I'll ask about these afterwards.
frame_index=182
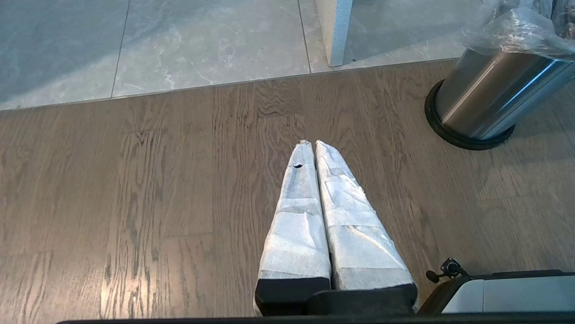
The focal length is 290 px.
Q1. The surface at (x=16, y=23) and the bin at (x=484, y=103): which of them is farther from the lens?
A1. surface at (x=16, y=23)

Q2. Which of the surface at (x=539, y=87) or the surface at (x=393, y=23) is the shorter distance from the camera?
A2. surface at (x=539, y=87)

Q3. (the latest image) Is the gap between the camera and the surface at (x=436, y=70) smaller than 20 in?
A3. no

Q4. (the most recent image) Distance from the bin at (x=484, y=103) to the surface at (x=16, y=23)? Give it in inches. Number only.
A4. 59.2

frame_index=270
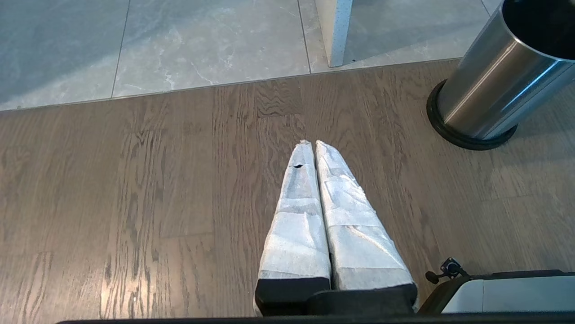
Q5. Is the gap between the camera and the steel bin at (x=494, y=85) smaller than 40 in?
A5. yes

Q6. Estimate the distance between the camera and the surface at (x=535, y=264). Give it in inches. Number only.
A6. 24.9

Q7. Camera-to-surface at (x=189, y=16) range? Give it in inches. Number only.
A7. 40.1

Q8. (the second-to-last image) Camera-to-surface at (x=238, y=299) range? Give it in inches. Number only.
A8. 25.0

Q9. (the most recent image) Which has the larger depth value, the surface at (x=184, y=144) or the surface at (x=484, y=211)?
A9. surface at (x=184, y=144)

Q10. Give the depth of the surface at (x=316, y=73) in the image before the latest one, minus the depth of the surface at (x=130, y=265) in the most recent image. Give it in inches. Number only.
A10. 8.2

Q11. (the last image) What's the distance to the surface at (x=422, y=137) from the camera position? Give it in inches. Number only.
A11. 30.6

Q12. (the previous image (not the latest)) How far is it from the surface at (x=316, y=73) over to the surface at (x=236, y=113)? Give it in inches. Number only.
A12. 10.8

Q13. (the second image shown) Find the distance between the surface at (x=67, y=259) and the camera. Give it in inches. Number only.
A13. 27.1

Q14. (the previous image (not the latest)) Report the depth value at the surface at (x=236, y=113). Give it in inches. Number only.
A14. 33.0

